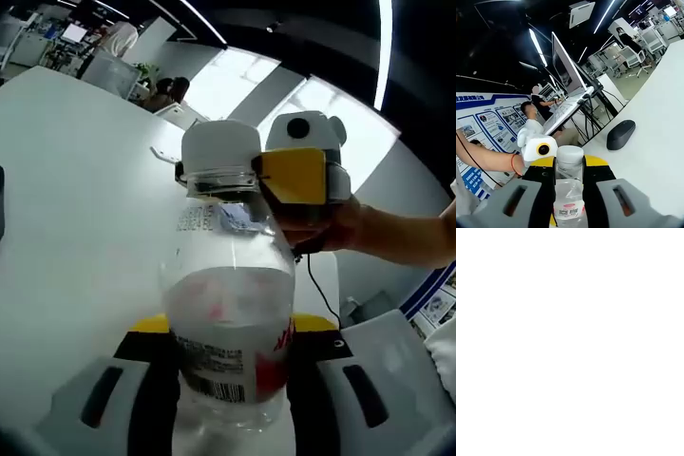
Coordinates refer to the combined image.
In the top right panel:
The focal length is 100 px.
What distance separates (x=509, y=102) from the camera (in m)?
3.189

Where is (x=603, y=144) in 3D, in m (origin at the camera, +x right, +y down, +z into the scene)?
(0.103, 0.093, 0.293)

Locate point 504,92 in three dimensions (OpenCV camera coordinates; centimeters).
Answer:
(-244.6, -81.0, 321.0)

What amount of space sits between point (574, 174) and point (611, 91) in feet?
5.945

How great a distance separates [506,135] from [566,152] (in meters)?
2.397

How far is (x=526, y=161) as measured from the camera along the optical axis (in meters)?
0.165

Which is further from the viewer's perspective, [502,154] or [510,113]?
[510,113]

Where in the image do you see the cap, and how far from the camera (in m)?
[569,154], 0.104 m

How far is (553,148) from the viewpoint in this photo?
18.8 centimetres

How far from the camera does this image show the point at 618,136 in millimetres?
227

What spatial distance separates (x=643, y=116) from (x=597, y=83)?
0.271 metres

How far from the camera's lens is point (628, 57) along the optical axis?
2.152 metres

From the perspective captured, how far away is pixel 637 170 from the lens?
138 millimetres

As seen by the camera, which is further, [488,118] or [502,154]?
[488,118]

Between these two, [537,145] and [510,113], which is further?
[510,113]

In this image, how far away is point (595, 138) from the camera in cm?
35.9

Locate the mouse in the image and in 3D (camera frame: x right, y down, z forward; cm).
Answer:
(620, 134), at (12.7, 5.4, 23.0)

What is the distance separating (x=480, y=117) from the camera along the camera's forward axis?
1484mm

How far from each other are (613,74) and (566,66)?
4591mm
